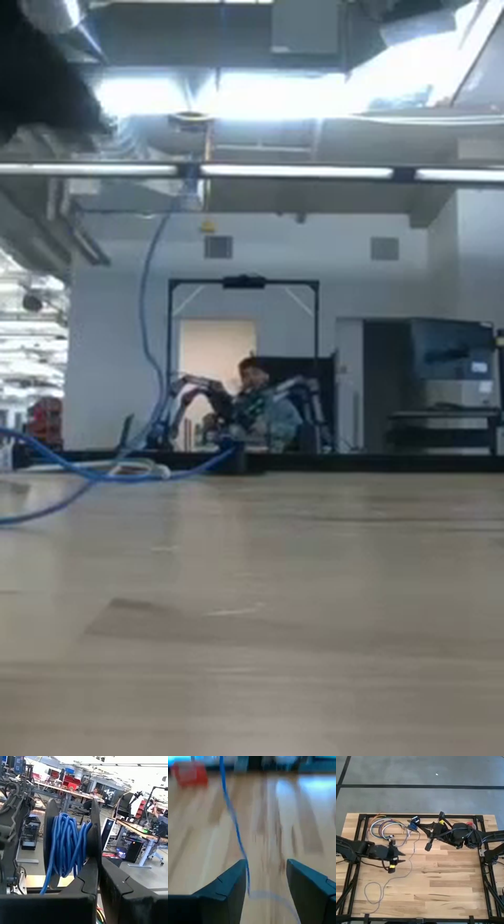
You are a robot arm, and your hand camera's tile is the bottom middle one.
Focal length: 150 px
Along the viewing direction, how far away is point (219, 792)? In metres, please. ~0.512m
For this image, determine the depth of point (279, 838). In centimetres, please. ~37.1cm
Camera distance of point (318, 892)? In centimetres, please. ~6.3cm
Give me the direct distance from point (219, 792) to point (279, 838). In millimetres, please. ~277mm
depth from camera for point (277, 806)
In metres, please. ~0.447m
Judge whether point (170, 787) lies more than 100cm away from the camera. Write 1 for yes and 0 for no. 0
